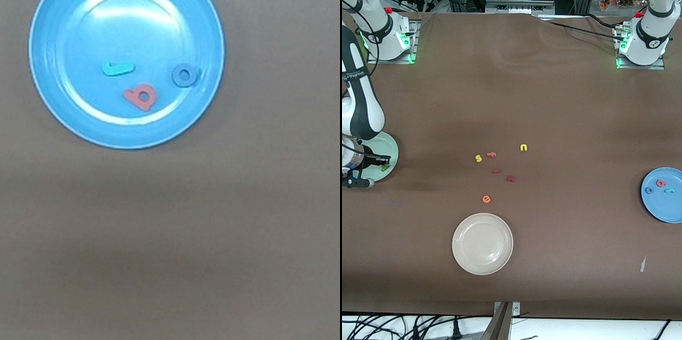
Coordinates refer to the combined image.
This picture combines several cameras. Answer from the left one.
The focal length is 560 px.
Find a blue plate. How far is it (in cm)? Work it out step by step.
Location: (77, 92)
Endpoints: (28, 51), (225, 51)
Size in pixels = 225 − 28 = 197 px
Physical size ≈ 20.0 cm
Distance = focal length × physical size ÷ size in pixels = 560 × 20.0 ÷ 197 = 56.9 cm
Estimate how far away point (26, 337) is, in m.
0.650
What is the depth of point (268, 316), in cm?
64.6
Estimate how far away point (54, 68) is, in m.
0.577
